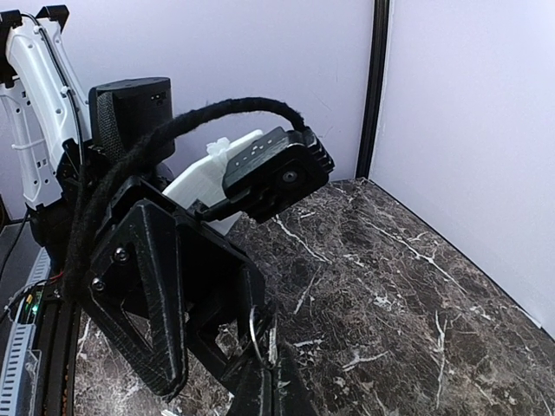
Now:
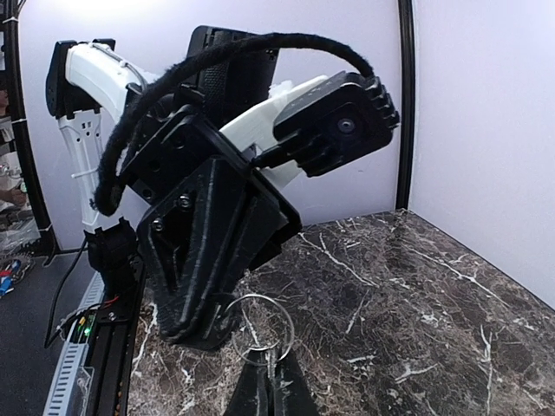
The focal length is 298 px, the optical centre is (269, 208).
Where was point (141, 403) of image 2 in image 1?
[87, 388]
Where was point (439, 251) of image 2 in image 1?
[397, 227]
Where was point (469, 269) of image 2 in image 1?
[428, 248]
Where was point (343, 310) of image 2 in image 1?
[292, 288]
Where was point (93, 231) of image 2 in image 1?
[34, 207]
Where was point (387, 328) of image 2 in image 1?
[337, 310]
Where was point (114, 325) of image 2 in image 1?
[60, 303]
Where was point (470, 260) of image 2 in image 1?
[429, 239]
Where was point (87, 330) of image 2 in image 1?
[34, 308]
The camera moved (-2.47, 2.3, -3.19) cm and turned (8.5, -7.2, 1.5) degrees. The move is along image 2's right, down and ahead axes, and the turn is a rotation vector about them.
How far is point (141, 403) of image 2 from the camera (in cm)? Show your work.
In image 1: (87, 388)
Lens distortion: too large to triangulate
Estimated depth ~ 29.8 cm
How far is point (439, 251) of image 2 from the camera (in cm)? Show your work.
In image 1: (397, 227)
Lens distortion: too large to triangulate
Estimated depth ~ 58.5 cm
